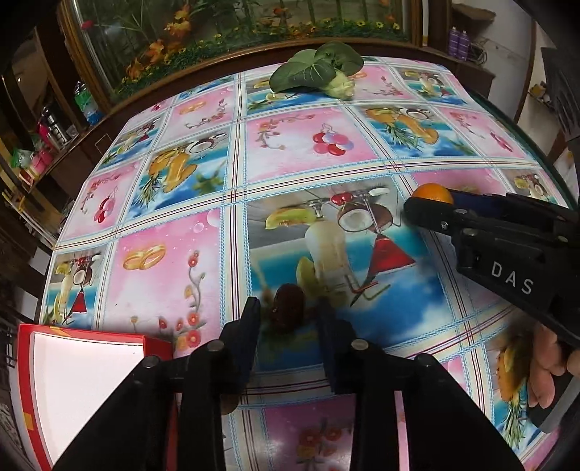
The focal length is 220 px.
> Compared with the spot at (331, 117), is the spot at (323, 171) closer to the camera?
yep
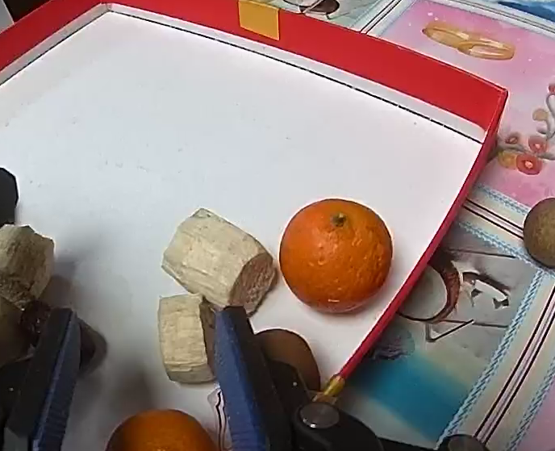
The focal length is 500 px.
> Compared with the spot at (235, 248), is the spot at (312, 60) closer to the camera?
nope
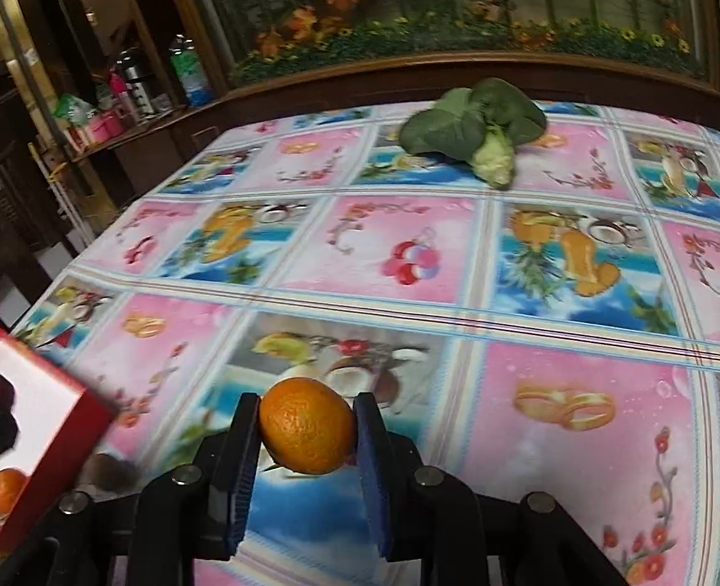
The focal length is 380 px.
> Compared with the spot at (540, 50), is the spot at (532, 208) closer to the camera?
yep
